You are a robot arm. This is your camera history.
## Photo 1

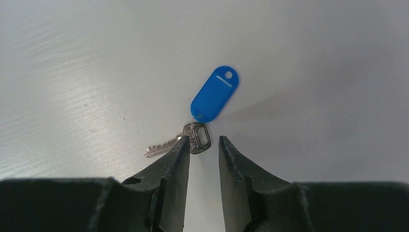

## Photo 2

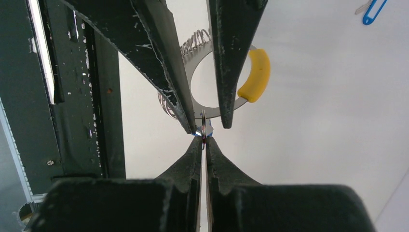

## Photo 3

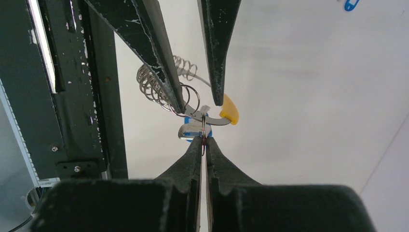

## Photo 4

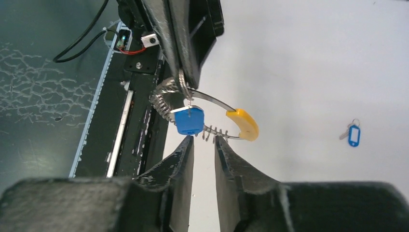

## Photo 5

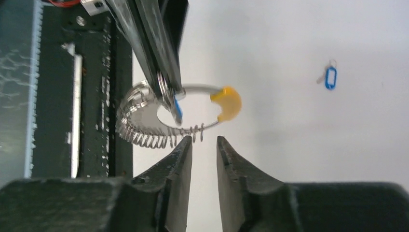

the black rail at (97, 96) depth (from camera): 36.4 cm
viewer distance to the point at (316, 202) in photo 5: 3.2 cm
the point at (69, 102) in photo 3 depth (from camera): 33.4 cm
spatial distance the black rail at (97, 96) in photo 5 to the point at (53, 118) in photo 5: 7.9 cm
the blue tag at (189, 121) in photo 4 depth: 15.7 cm
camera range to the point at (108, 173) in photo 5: 34.9 cm
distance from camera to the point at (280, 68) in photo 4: 49.4 cm
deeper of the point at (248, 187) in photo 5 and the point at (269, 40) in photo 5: the point at (269, 40) in photo 5
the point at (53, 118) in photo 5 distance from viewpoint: 34.7 cm
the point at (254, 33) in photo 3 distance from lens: 35.0 cm
